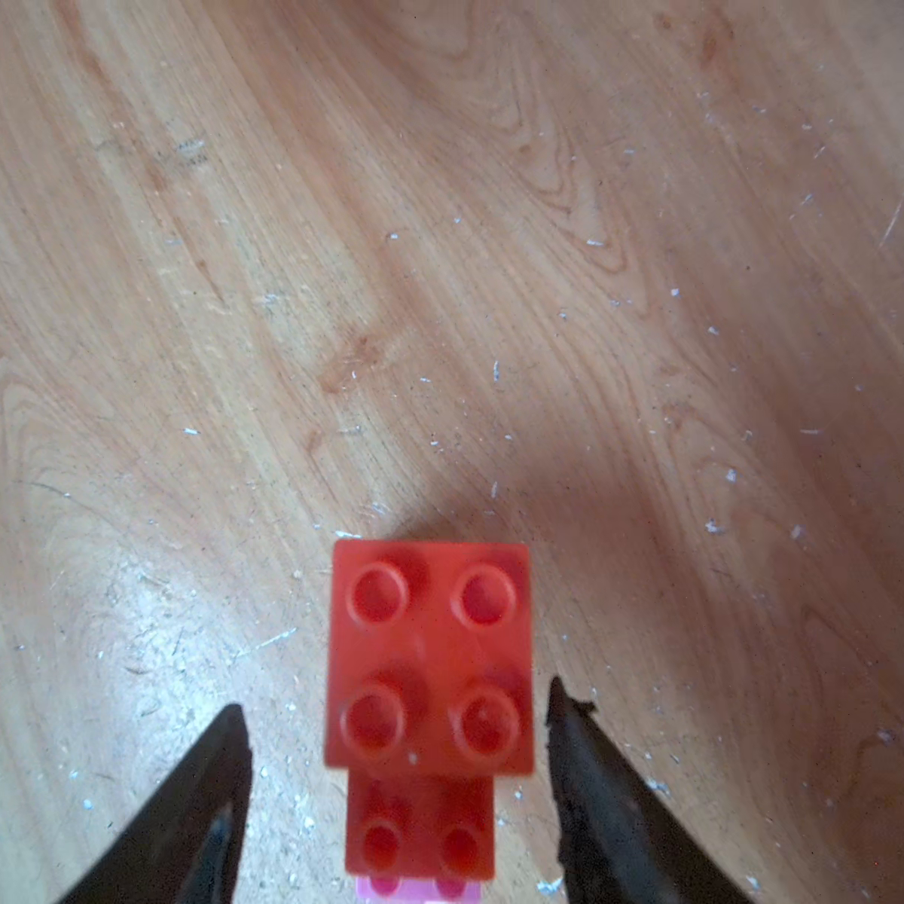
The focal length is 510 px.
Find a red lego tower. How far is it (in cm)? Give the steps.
Location: (432, 661)
Edges: (326, 712), (532, 718)
Apparent size = √((532 - 326)² + (718 - 712)²) = 206 px
Physical size ≈ 3.4 cm
Distance from the camera = focal length × physical size / apparent size = 510 × 3.4 / 206 = 8.4 cm
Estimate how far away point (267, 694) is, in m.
0.170
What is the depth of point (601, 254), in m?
0.185
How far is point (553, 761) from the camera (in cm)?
9.5
